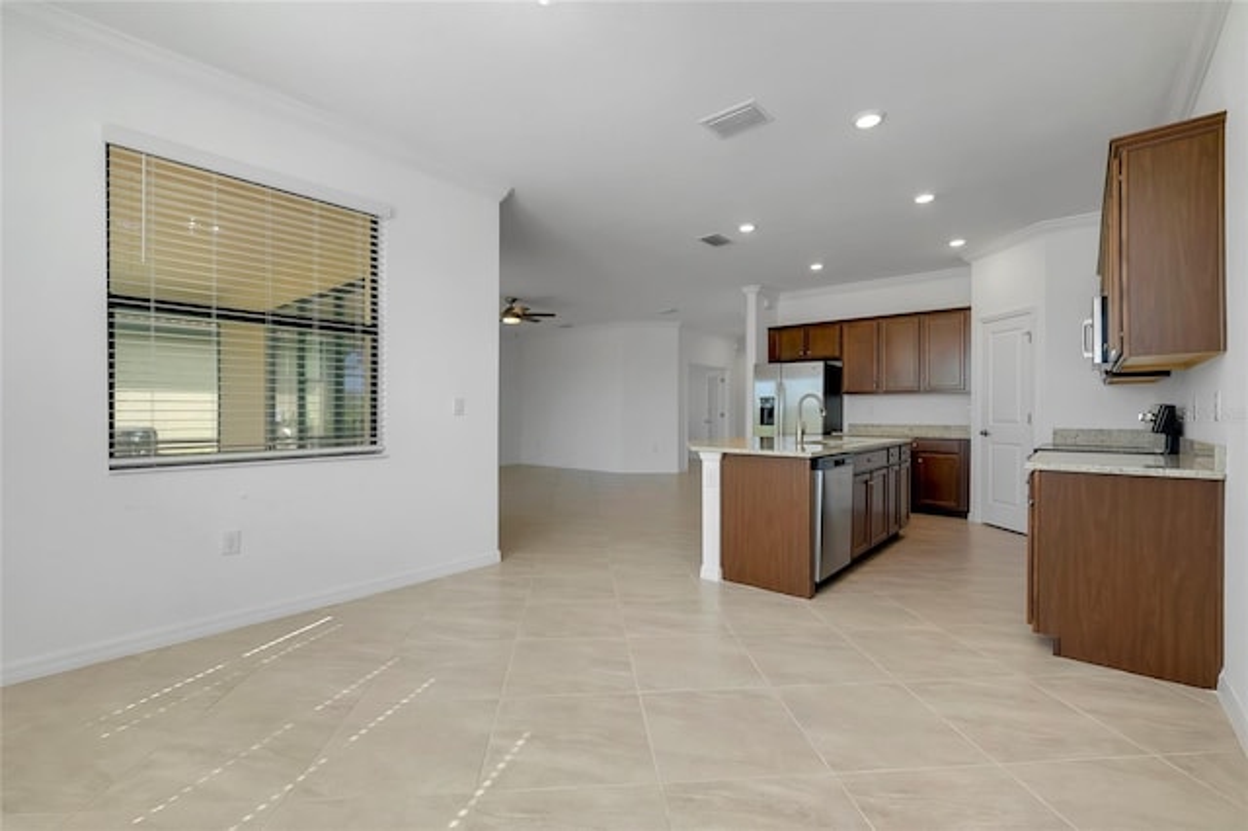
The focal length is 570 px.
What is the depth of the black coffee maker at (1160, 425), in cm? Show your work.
Edge pixels: (1167, 403), (1167, 454)
True span ≈ 30.3 cm
Span in the image = 454 - 403 = 51 px
Distance = focal length * true span / span in the image = 570 * 30.3 / 51 = 338.6 cm
